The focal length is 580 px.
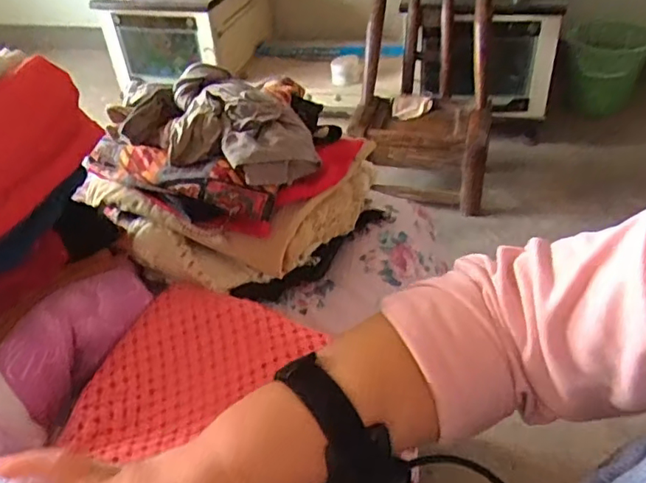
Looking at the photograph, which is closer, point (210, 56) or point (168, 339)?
point (168, 339)

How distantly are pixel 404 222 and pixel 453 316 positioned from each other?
1.219 feet

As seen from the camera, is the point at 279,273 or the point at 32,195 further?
the point at 279,273

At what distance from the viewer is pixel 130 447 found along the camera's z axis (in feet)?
1.447

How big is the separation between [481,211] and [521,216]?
16.2 cm

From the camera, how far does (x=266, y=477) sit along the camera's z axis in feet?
0.929

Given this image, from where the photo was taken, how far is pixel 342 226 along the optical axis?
23.16 inches

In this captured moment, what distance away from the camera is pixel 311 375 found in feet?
1.011

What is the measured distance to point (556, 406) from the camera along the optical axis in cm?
31.3

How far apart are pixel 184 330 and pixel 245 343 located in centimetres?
6.3

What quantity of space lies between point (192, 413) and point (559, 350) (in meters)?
0.292

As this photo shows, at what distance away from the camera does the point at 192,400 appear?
1.544 ft

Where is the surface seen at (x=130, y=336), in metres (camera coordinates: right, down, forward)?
(-0.174, 0.086, 0.520)

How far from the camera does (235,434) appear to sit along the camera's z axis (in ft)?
0.963

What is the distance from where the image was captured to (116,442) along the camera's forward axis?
1.474 feet

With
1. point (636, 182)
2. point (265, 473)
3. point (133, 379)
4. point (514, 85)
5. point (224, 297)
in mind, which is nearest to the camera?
point (265, 473)

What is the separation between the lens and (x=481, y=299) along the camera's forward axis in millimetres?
320

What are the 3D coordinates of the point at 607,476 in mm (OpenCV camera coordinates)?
(143, 118, 291)

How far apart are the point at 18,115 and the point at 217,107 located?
19.2 cm

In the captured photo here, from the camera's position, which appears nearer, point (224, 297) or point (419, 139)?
point (224, 297)

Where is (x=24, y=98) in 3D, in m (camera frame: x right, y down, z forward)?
(-0.217, -0.105, 0.421)

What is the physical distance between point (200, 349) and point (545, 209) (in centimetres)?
107.9

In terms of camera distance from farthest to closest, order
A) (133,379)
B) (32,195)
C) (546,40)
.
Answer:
(546,40) → (133,379) → (32,195)
